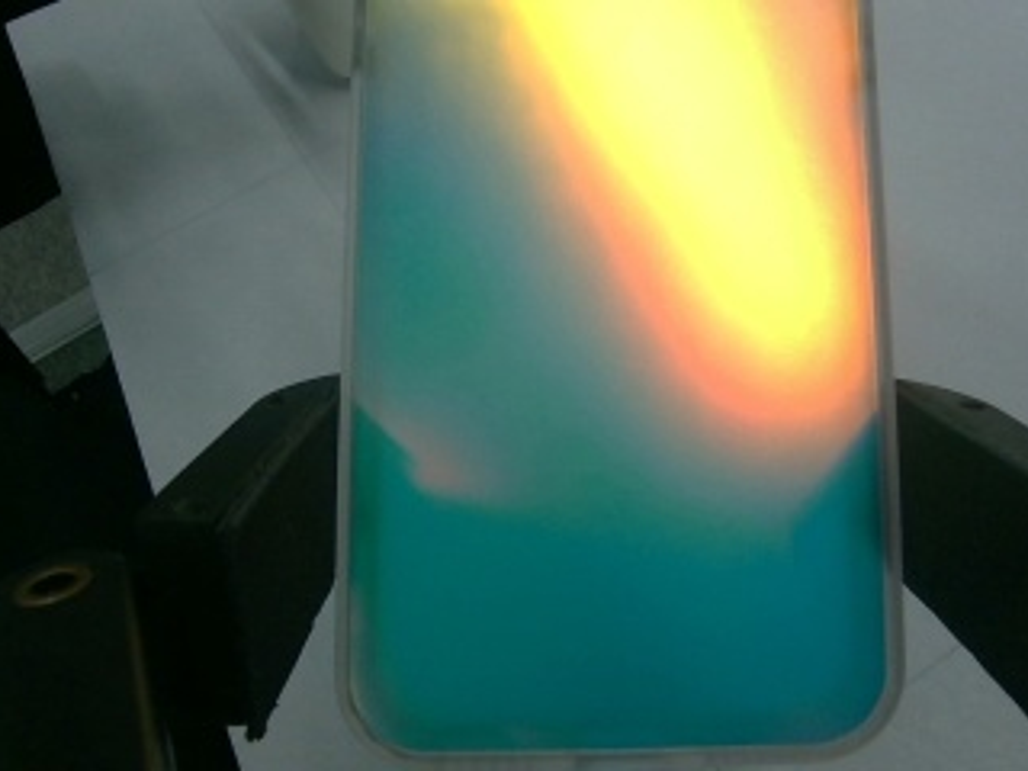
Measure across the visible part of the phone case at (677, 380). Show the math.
Physical span ≈ 6.5 cm
Endpoints: (342, 380), (891, 380)
Apparent span = 891 − 342 = 549 px
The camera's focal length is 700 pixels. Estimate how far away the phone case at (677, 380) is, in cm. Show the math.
Depth = focal length × physical span / apparent span = 700 × 6.5 / 549 = 8.3 cm
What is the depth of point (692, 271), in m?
0.083
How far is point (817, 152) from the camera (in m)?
0.084
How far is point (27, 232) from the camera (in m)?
1.342
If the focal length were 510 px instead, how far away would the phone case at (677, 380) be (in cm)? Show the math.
Depth = focal length × physical span / apparent span = 510 × 6.5 / 549 = 6.0 cm
